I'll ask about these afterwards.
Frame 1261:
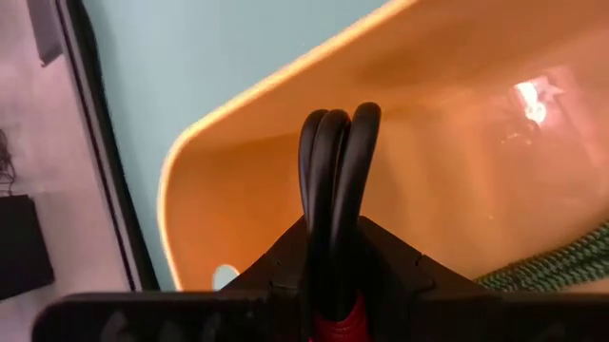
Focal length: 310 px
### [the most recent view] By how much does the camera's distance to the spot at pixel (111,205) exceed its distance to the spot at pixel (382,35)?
155 mm

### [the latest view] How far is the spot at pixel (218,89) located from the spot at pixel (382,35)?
137 mm

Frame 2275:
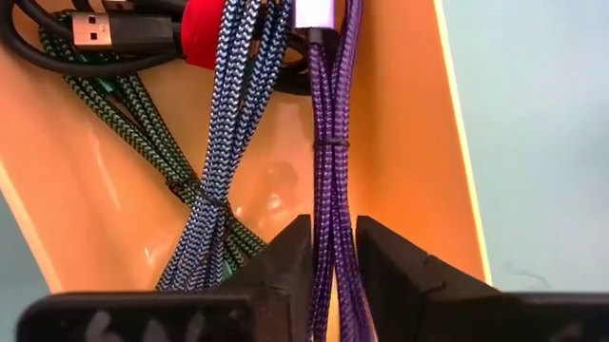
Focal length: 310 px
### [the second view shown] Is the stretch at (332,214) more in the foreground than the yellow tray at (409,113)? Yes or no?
yes

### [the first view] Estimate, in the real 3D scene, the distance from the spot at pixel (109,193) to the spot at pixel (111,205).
10 mm

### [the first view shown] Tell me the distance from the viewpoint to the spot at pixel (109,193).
237 mm

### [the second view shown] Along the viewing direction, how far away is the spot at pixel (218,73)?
112 mm

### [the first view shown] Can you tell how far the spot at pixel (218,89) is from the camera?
195 mm

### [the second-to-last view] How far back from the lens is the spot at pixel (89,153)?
244 mm

